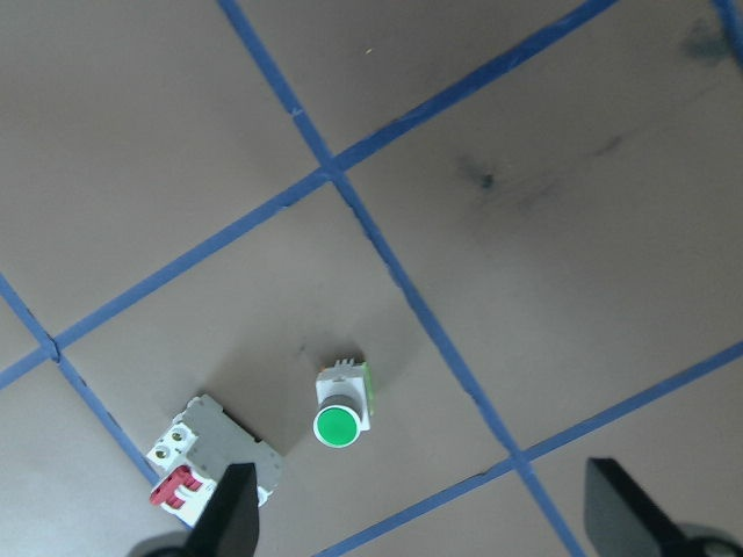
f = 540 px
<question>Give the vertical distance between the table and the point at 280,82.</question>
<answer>Its height is 0.0cm.</answer>
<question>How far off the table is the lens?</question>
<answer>The camera is at 31.3cm.</answer>
